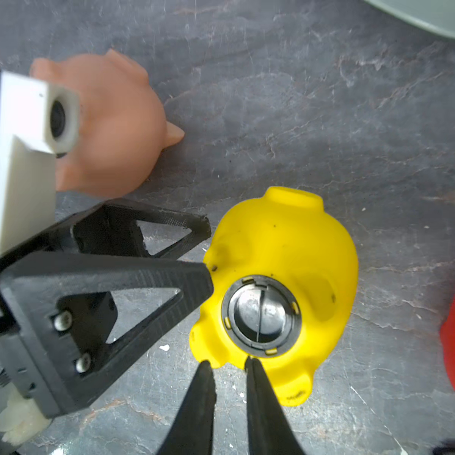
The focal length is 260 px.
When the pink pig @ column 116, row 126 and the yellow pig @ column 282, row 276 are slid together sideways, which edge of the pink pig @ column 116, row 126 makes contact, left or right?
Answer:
right
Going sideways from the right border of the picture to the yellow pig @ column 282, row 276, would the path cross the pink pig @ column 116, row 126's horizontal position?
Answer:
no
